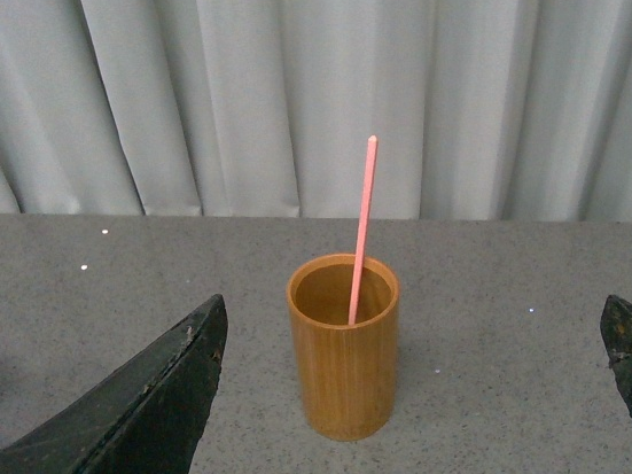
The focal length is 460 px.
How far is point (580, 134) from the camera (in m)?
0.597
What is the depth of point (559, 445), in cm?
36.5
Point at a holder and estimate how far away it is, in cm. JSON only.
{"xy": [343, 348], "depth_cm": 31.3}
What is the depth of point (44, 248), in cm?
59.3
